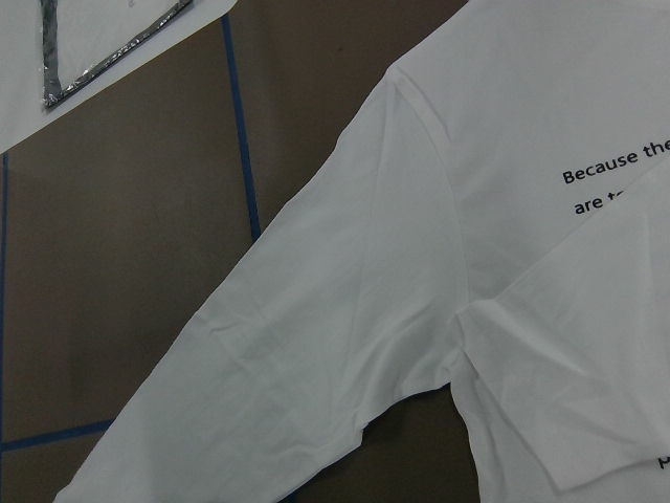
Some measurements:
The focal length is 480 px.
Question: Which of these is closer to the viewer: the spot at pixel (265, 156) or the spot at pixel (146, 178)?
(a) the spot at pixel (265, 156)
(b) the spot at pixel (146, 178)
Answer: a

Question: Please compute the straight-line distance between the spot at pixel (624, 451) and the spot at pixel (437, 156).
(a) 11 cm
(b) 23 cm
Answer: b

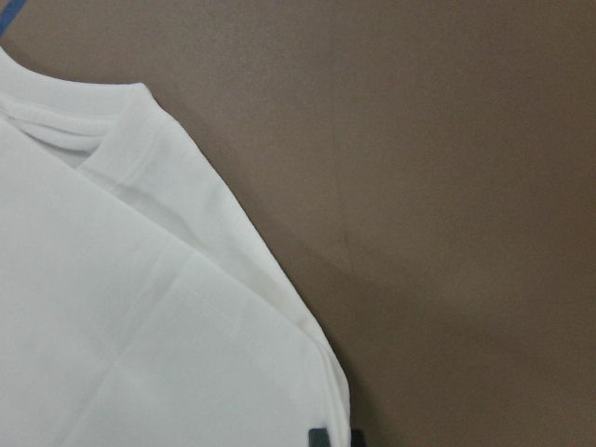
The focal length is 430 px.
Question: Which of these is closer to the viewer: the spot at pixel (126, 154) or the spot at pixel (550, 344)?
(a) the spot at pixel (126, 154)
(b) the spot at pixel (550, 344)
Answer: b

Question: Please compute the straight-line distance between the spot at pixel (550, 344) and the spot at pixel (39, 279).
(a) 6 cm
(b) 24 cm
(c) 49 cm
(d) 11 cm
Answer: b

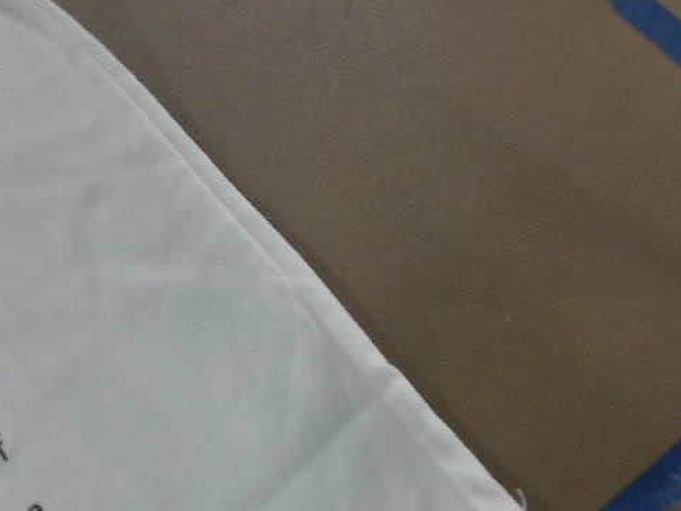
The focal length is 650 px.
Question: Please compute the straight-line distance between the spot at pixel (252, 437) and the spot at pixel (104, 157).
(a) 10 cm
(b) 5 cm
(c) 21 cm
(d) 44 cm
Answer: a

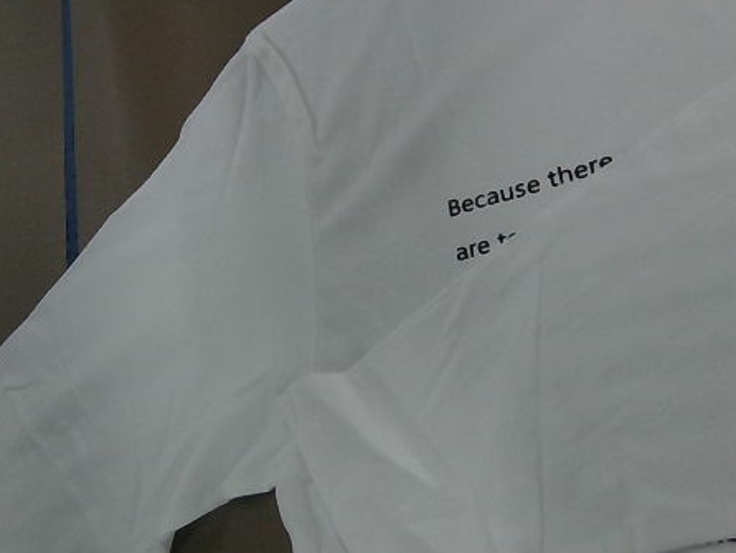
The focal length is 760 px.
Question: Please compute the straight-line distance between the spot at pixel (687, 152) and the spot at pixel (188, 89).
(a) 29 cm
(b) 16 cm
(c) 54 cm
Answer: a

